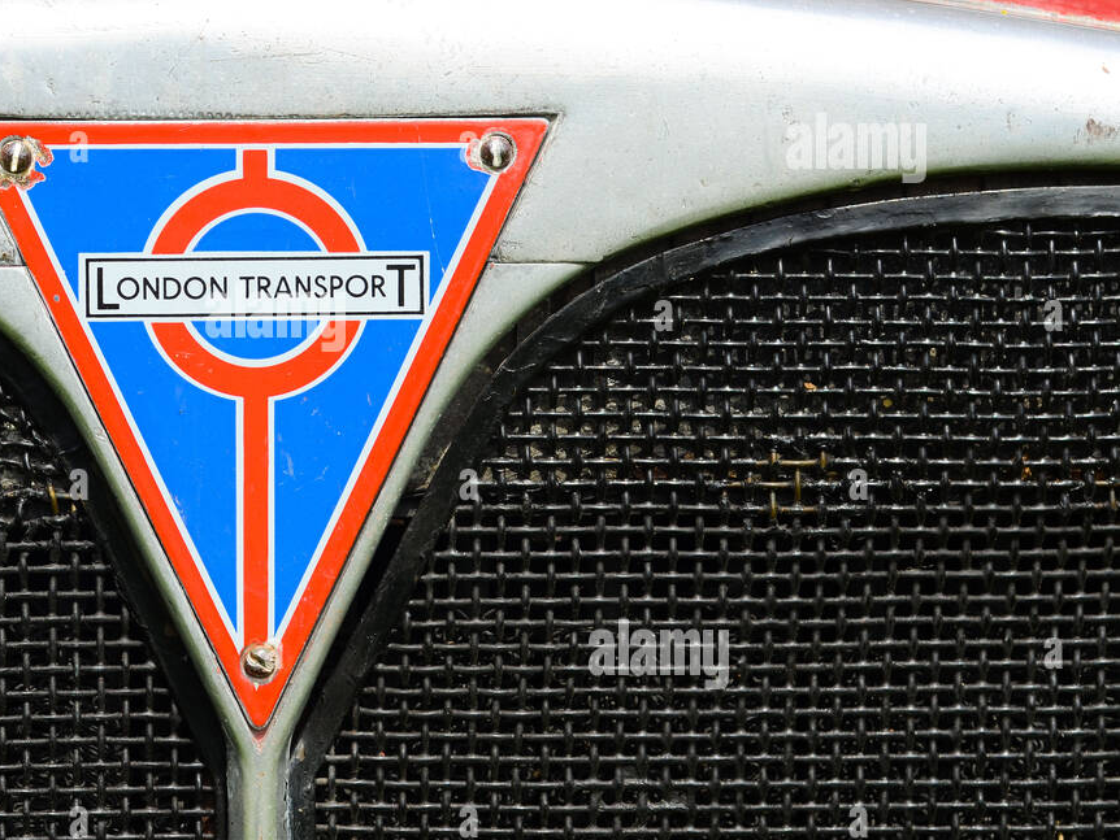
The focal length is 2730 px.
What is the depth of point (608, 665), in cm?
68.7
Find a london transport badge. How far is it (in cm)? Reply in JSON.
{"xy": [254, 330], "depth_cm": 65.9}
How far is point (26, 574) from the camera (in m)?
0.68
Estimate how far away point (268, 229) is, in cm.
65.1
